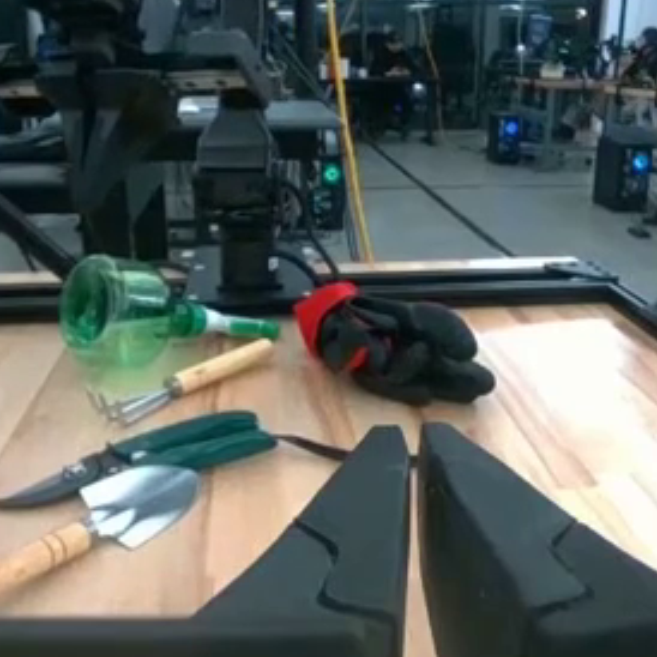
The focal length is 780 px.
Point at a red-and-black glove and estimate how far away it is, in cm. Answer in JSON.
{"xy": [394, 344], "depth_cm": 58.1}
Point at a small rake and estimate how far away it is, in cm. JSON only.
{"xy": [224, 368], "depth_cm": 60.2}
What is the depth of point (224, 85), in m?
0.45
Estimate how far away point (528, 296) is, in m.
0.80
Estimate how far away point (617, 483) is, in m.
0.47
